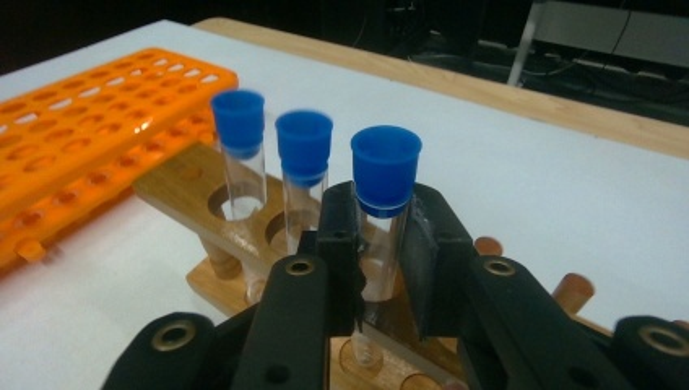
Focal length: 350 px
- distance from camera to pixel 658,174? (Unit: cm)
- 26.7 cm.
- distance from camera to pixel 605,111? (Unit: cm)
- 37.1 cm.
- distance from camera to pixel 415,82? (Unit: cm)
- 42.8 cm.
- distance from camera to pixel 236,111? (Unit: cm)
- 10.7 cm.
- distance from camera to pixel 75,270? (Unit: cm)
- 21.5 cm.
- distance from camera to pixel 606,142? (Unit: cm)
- 29.9 cm.
